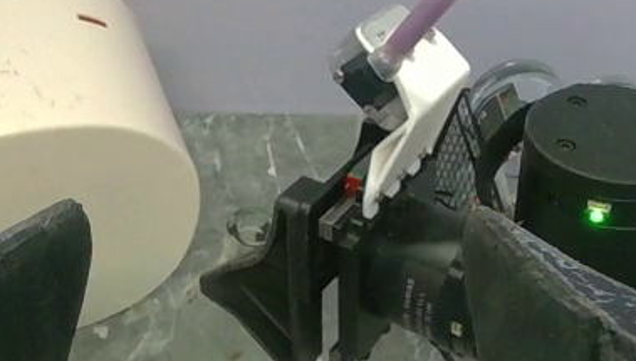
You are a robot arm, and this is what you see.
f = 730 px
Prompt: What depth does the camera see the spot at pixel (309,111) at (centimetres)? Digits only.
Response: 85.4

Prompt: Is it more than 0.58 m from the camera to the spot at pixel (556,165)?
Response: no

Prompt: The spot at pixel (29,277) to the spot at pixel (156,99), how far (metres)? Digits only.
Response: 0.402

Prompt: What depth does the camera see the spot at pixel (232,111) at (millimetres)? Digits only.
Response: 825

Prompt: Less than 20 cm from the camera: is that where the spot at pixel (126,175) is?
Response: no

